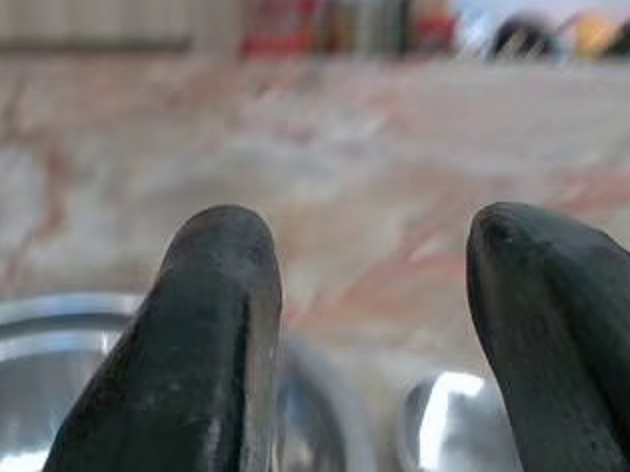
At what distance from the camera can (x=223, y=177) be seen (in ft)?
1.71

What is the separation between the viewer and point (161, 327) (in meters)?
0.07

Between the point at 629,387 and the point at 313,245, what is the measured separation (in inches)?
14.14

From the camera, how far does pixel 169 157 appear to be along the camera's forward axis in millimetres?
565

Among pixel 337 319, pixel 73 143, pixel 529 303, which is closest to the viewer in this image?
pixel 529 303

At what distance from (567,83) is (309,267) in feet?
1.66

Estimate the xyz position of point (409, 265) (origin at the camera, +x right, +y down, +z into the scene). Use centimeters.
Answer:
(4.6, 1.4, 40.0)

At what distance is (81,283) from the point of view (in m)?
0.39

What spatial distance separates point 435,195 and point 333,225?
0.249 ft

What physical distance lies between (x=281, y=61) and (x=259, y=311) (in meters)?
0.76

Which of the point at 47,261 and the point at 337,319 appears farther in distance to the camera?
the point at 47,261

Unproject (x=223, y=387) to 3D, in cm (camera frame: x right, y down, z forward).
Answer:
(-0.7, 1.2, 6.3)

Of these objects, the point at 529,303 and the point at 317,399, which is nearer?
the point at 529,303

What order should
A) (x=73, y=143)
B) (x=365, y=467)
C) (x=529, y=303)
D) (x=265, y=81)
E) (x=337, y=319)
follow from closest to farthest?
(x=529, y=303)
(x=365, y=467)
(x=337, y=319)
(x=73, y=143)
(x=265, y=81)

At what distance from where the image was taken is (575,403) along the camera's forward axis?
7.2 centimetres

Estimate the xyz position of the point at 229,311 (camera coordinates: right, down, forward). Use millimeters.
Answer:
(-8, 6, 71)

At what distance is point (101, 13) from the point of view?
1.00 metres

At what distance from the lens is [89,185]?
510 mm

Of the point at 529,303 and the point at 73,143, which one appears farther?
the point at 73,143

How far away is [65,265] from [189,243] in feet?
1.10

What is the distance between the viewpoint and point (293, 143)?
0.59m

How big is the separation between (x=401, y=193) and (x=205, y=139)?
17.9 cm

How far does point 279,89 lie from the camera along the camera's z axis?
0.76 meters
